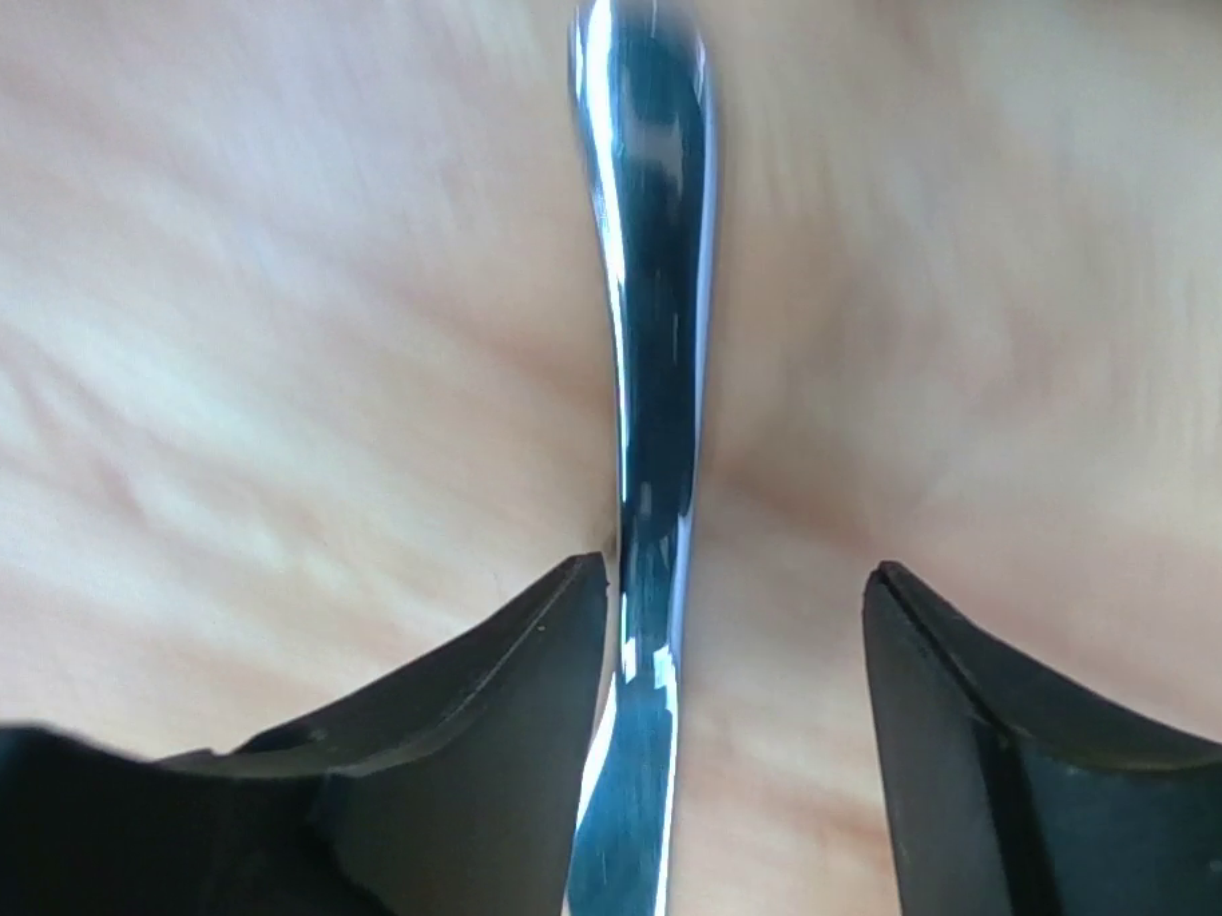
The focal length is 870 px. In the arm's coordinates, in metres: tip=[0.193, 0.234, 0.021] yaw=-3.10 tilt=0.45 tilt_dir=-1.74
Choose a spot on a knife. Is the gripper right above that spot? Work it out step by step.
Knife: pixel (649, 301)
Spot straight below the gripper: (725, 547)
Error right in the image ≈ -0.011 m
Error up in the image ≈ 0.047 m
Image right, in the arm's axes = (cos(yaw), sin(yaw)) = (cos(-3.10), sin(-3.10)) = (-0.999, -0.042)
Image up, in the arm's axes = (-sin(yaw), cos(yaw)) = (0.042, -0.999)
Move = error right × image right + error up × image up = -0.011 × (-0.999, -0.042) + 0.047 × (0.042, -0.999) = (0.013, -0.046) m
Goal = tip + move = (0.193, 0.234) + (0.013, -0.046) = (0.206, 0.188) m
Distance to move = √(0.013² + (-0.046)²) = 0.048 m
Lined up (within 0.02 m)? 0.048 ≥ 0.02, so no
